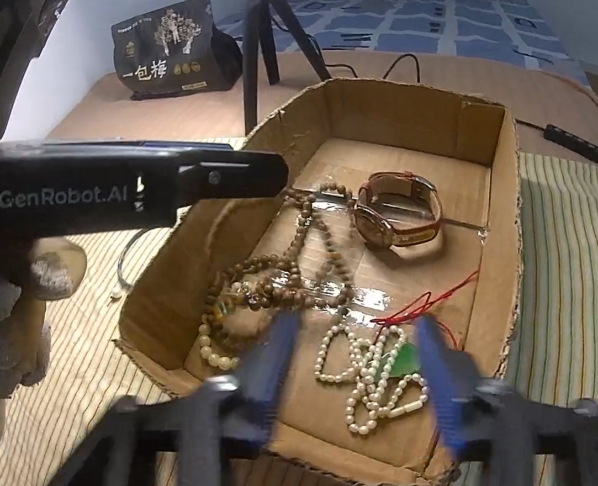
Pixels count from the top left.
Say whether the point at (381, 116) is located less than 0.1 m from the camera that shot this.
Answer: No.
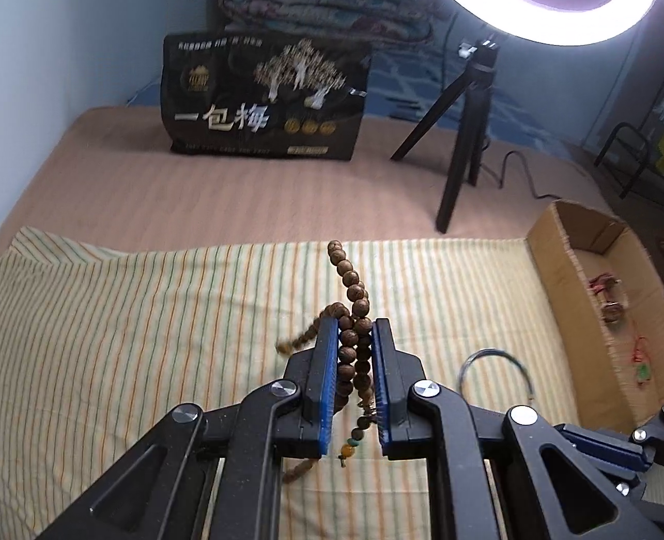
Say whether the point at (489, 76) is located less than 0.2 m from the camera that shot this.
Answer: No.
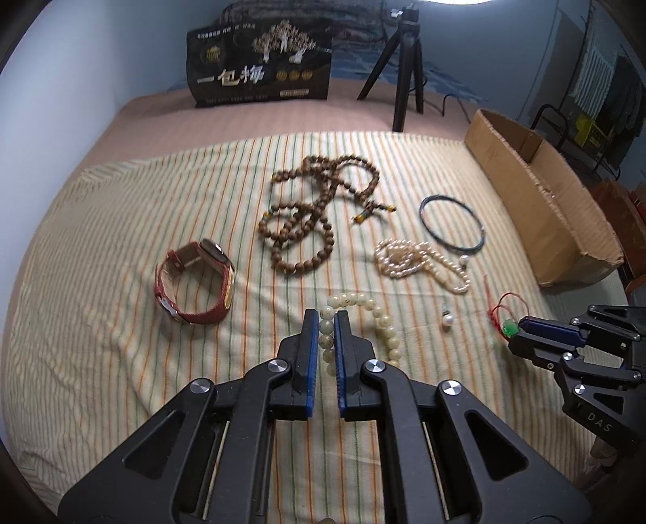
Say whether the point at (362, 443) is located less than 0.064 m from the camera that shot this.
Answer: No.
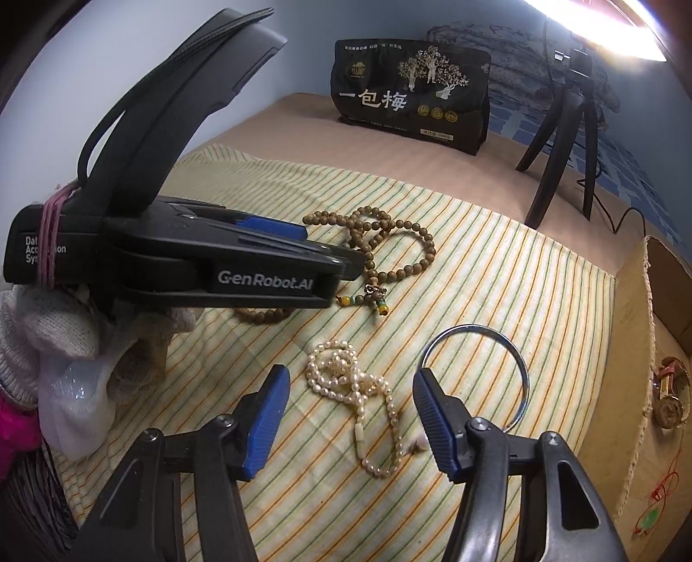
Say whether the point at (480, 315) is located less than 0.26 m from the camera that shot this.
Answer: Yes.
